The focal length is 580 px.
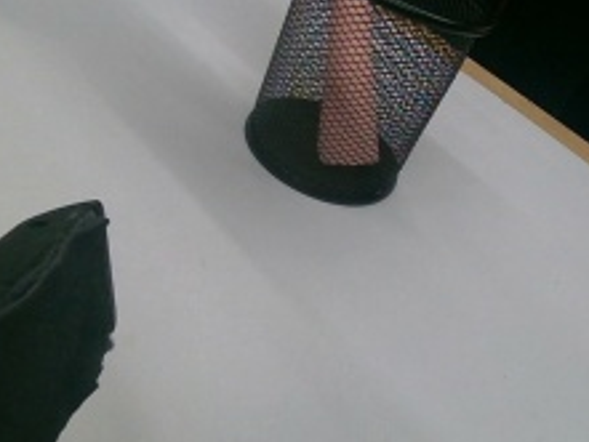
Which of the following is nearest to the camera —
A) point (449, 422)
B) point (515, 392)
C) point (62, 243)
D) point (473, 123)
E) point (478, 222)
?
point (62, 243)

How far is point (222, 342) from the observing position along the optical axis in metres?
0.195

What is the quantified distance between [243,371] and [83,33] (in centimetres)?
21.1

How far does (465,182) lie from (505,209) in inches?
1.05

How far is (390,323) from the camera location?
0.227 metres

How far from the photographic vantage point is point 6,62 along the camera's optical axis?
0.265m

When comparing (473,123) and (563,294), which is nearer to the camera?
(563,294)

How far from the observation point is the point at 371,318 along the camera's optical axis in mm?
225

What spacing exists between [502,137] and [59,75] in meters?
0.285

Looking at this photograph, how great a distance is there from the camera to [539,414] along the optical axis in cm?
21.8

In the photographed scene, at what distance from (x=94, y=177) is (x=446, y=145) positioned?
217 millimetres

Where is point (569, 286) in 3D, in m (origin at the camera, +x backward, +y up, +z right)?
(-0.288, -0.033, 0.139)

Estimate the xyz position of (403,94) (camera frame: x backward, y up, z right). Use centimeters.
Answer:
(-23.9, 5.3, 4.6)

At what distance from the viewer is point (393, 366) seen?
212mm

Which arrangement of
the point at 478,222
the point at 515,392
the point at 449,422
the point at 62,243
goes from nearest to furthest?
the point at 62,243 → the point at 449,422 → the point at 515,392 → the point at 478,222

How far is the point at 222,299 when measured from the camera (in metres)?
0.208

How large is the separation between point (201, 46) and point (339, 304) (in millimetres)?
192

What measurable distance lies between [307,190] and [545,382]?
128 millimetres

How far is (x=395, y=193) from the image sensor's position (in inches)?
11.66

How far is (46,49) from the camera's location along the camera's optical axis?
0.930 ft

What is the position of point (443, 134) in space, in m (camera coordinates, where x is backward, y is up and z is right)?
(-0.367, 0.056, 0.097)

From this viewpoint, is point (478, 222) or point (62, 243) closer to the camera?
point (62, 243)

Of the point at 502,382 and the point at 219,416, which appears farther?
the point at 502,382
